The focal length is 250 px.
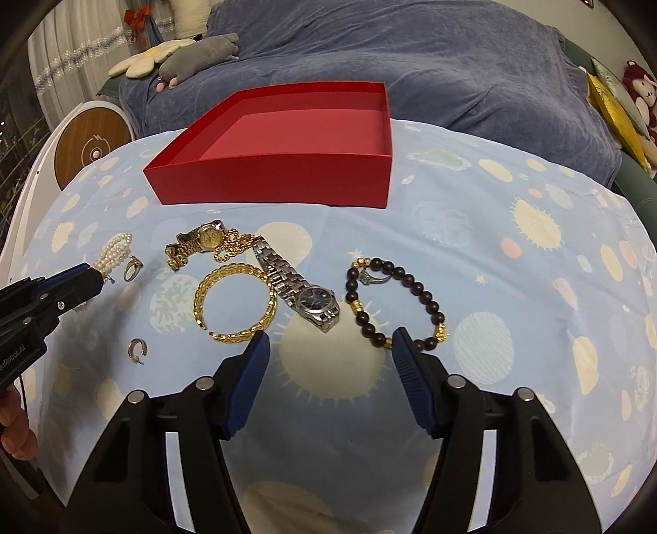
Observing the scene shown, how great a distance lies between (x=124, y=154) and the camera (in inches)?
14.22

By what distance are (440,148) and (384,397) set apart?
271 millimetres

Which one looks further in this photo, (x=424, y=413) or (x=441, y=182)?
(x=441, y=182)

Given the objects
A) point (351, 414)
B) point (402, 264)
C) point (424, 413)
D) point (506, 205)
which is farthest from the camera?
point (506, 205)

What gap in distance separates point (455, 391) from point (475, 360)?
0.255 feet

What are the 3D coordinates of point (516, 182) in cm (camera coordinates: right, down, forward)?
(22.3, -10.1, 22.7)

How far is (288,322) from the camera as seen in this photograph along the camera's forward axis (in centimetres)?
15.0

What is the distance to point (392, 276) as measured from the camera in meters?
0.17

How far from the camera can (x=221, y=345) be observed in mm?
142

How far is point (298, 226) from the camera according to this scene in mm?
195

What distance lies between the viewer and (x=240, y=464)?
9.9 cm

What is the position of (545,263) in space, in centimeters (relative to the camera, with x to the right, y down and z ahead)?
(18.9, -0.3, 15.9)

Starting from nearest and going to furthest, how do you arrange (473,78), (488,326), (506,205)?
1. (488,326)
2. (506,205)
3. (473,78)

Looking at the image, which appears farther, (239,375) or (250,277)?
(250,277)

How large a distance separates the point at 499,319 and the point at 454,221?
0.09 m

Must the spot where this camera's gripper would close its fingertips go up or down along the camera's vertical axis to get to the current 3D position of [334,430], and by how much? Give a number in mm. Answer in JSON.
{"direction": "down", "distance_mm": 48}

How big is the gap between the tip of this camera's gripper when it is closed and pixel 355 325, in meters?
0.02

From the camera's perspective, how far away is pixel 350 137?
0.28m

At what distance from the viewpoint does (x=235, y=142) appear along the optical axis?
0.30 meters

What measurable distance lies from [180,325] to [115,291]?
3.75 inches

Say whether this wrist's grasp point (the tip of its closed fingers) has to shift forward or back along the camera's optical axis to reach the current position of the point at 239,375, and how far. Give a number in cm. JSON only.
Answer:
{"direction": "back", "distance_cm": 5.3}

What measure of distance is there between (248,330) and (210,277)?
5.6 cm

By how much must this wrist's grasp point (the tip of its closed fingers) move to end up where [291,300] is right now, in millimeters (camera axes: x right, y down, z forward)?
(-24, -16, 27)

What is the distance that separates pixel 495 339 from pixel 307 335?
11.9cm

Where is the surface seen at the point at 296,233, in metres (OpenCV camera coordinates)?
(-0.024, -0.026, 0.192)

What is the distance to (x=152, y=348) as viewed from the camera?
0.457ft

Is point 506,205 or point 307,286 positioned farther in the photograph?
point 506,205
